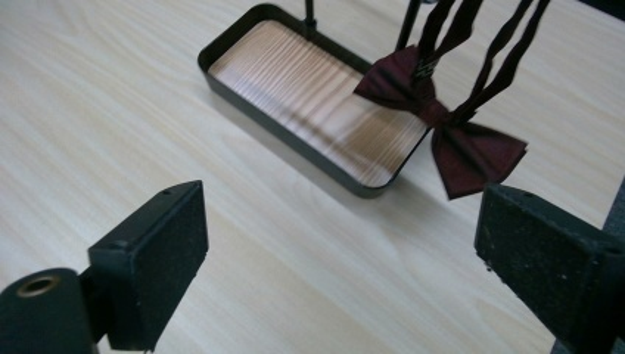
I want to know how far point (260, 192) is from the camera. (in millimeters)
Approximately 265 mm.
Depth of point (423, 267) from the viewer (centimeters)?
About 24.5 cm.
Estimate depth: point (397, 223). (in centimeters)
About 25.7 cm from the camera.
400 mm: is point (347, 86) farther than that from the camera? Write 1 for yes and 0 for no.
0
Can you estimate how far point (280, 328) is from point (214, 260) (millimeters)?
The distance is about 71 mm.
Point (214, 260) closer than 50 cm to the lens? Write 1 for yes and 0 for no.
1
